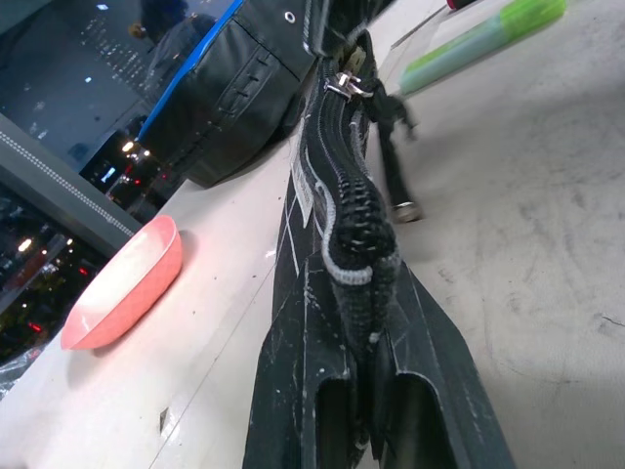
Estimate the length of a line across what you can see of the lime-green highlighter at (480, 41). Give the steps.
Real span: about 2.2 cm
Edges: (473, 27), (487, 54)
Apparent span = sqrt((487 - 473)^2 + (54 - 27)^2) = 30 px
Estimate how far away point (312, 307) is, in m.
0.070
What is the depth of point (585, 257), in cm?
12.5
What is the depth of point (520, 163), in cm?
17.4
